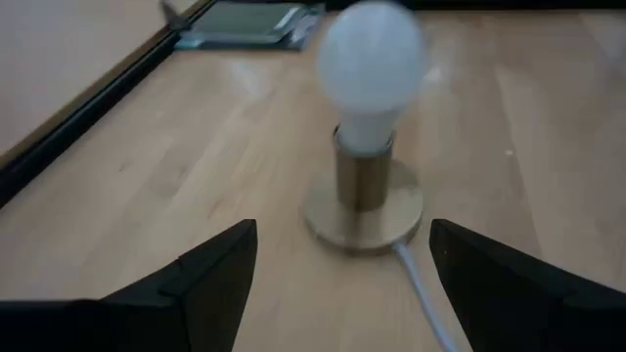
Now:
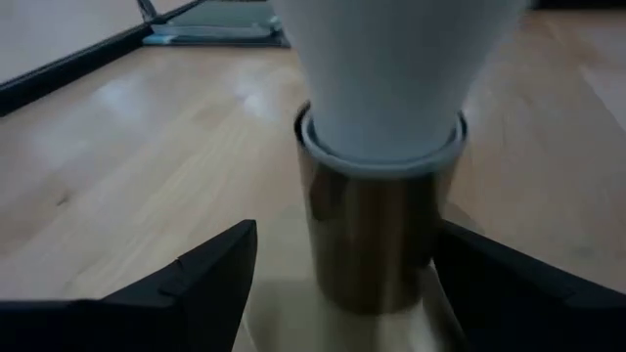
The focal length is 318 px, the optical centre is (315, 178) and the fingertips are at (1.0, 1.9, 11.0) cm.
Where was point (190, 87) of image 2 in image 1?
[230, 89]
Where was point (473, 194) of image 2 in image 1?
[420, 148]
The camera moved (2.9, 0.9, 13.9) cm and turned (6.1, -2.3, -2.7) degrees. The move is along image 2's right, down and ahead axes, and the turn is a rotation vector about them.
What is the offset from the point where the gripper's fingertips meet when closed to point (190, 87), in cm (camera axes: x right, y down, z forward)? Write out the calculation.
In image 1: (230, 89)
Lens distortion: small
With the camera's turn undone = (230, 89) rotated by (-6.1, 2.3, 2.7) degrees = (249, 122)
Shift in x = 249 - 190 = 59 px
Pixels from centre = 249 - 315 = -66 px
Depth = (focal length * move right - pixels from centre * move ahead) / shift = (318 * 2.9 - (-66) * 13.9) / 59 = (922.2 - (-917.4)) / 59 = 1839.6 / 59 = 31.2 cm
Right of the camera: about -12.4 cm
Down from the camera: about -9.0 cm
Offset = (right, down, depth) - fingertips = (-12.4, -9.0, 31.2) - (1.0, 1.9, 11.0) = (-13.4, -10.9, 20.2) cm
Between the fingers? no
